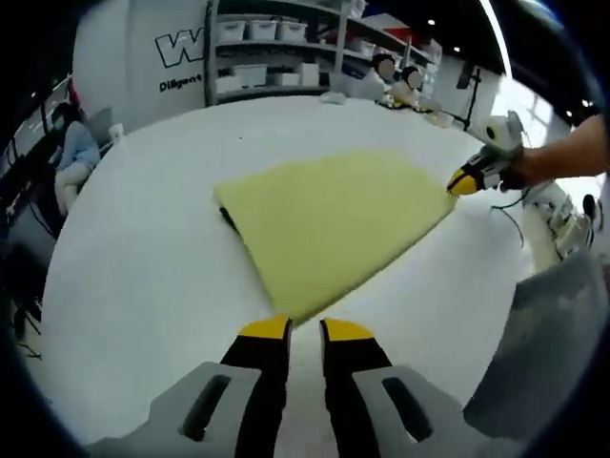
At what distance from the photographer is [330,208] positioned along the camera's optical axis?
0.248 meters

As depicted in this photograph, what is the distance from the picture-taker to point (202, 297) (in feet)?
0.512

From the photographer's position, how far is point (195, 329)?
0.134 m

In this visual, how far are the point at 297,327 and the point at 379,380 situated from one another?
10.5cm

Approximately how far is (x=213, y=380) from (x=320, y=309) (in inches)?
4.73

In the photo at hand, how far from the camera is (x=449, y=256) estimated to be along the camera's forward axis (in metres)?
0.213

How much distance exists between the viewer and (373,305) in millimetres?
166

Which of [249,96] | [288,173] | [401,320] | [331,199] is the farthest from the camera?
[249,96]

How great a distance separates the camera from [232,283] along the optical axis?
170mm

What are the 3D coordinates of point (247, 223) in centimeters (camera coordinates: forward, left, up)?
(21.2, 6.7, 0.5)

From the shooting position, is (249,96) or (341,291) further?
(249,96)

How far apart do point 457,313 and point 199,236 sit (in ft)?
0.969

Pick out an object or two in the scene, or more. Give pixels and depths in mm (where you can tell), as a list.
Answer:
- round white table (142, 267): 164 mm
- grey sheet (558, 334)
- pale yellow garment (335, 219): 233 mm
- seated person (74, 153)

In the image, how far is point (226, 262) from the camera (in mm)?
185

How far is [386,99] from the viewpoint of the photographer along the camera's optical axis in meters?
1.022

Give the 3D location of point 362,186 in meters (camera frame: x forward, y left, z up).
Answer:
(0.293, -0.080, 0.063)

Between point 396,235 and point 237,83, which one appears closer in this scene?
point 396,235

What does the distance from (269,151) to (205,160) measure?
4.99 inches
